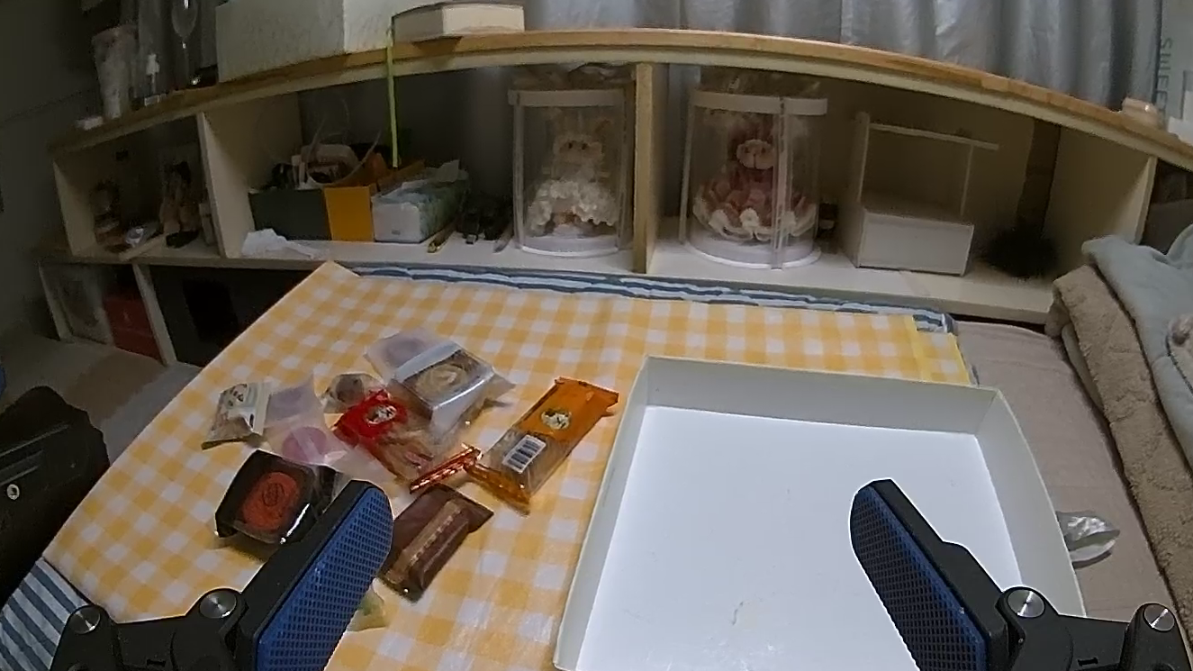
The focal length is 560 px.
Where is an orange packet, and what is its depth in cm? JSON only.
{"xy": [562, 418], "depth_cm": 40.7}
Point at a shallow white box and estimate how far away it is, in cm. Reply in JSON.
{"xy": [721, 593], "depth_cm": 31.0}
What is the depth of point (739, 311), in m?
0.554
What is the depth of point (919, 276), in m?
0.650
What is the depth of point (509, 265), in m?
0.679
